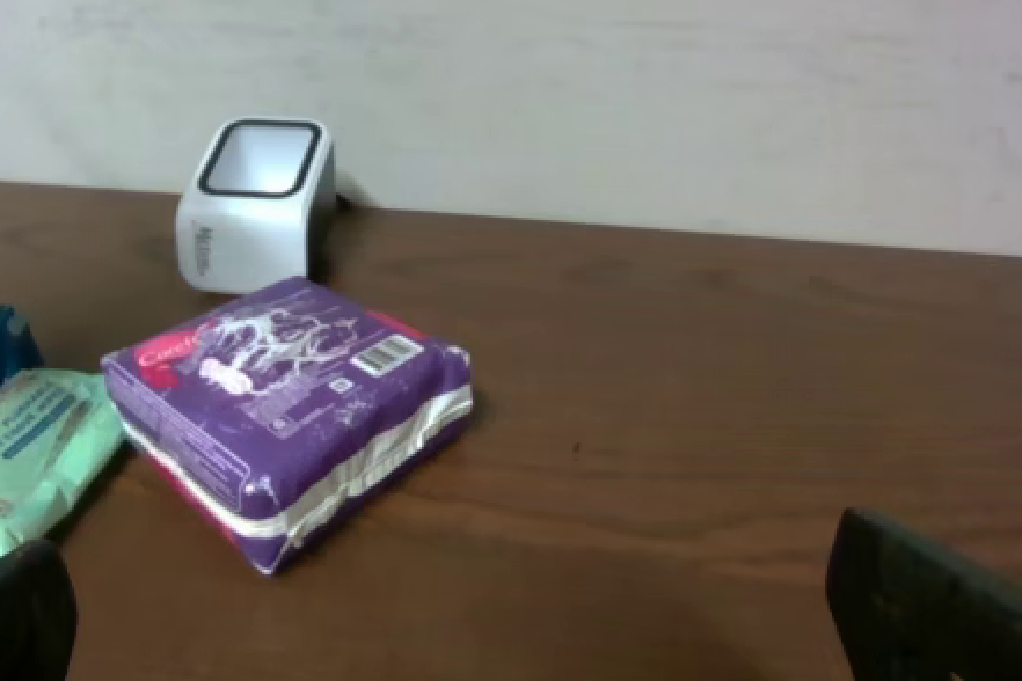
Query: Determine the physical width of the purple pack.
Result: About 11.8 cm
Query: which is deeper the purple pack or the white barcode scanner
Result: The white barcode scanner
